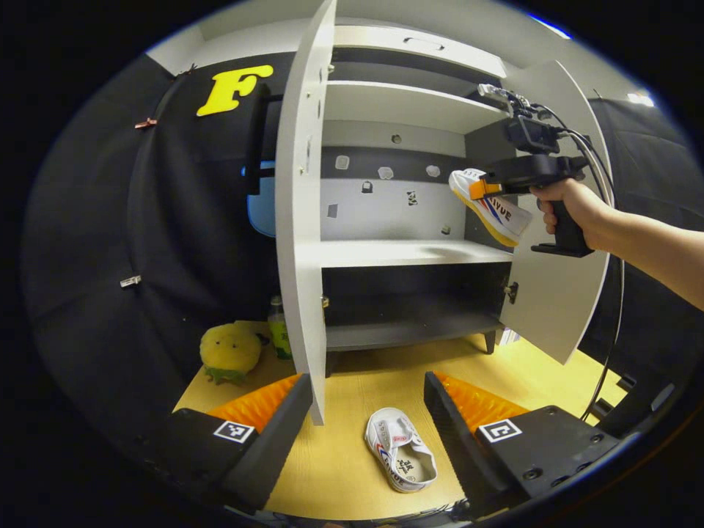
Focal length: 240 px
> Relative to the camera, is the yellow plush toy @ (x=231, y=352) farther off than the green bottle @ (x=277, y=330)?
Nope.
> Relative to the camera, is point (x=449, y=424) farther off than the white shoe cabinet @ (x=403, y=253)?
Nope.
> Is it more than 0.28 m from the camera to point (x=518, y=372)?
Yep.
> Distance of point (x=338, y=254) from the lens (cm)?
Around 48.9 cm.
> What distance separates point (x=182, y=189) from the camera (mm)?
Around 640 mm.
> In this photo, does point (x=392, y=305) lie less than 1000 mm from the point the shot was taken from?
Yep.
